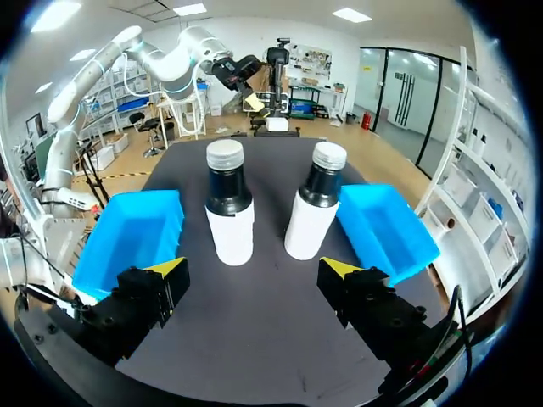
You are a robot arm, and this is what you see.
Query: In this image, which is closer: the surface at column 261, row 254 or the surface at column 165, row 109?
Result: the surface at column 261, row 254
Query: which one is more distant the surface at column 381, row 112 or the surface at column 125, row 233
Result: the surface at column 381, row 112
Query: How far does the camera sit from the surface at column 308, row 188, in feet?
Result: 0.7 ft
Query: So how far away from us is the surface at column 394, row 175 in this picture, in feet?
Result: 6.9 ft
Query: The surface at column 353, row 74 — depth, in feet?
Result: 11.3 ft
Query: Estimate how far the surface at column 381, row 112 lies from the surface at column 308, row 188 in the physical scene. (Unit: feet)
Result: 14.4 ft
